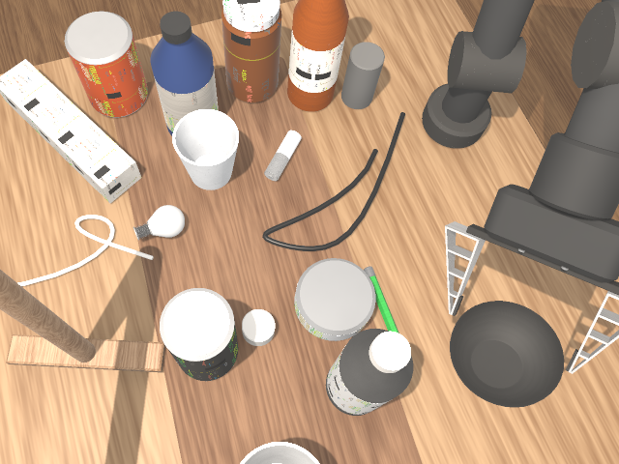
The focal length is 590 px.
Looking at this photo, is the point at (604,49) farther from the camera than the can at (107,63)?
no
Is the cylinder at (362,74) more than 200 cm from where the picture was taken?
no
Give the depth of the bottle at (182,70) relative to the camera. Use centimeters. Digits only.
60.1
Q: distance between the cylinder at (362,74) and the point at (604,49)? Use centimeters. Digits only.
32.0
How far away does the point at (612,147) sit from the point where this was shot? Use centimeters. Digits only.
43.7
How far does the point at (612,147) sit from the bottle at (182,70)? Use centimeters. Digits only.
39.8
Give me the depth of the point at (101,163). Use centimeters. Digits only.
65.7
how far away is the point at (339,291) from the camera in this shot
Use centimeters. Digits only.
62.8
